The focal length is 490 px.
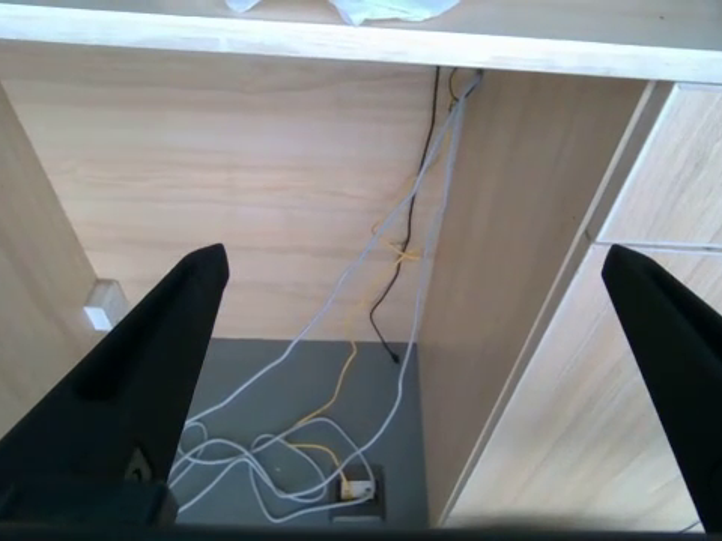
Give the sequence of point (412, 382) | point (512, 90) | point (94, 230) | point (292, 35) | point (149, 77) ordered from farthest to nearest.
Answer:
point (412, 382) > point (94, 230) > point (149, 77) > point (512, 90) > point (292, 35)

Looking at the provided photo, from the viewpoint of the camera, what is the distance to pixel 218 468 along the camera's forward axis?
3.717 ft

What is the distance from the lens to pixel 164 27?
9.58 inches

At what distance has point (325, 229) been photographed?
106.7 centimetres

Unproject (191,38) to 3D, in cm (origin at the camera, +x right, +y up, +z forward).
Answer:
(-8.0, 11.1, 24.6)

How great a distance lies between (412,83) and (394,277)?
1.517 feet

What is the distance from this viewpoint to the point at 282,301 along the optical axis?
4.070ft

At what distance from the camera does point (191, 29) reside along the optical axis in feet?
0.798

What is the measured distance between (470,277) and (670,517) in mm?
533

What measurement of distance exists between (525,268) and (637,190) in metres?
0.213

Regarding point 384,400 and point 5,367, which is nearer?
point 5,367

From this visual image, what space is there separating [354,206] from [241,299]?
40.8cm

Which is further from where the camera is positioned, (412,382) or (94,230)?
(412,382)

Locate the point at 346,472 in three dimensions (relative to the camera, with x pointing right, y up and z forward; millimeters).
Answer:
(-27, -456, 1116)

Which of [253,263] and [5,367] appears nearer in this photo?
[5,367]

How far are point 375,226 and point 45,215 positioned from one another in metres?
0.638

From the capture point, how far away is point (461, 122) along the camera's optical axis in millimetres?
837

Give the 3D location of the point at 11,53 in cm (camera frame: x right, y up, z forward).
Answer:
(-55.7, 34.7, 83.5)

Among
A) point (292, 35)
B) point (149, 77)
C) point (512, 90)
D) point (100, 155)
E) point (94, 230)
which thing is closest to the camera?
point (292, 35)

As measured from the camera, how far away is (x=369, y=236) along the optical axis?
1.076 meters

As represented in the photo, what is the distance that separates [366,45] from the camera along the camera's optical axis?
9.67 inches

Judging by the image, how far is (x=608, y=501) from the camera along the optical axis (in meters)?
0.752

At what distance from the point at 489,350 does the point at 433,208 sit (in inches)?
16.83
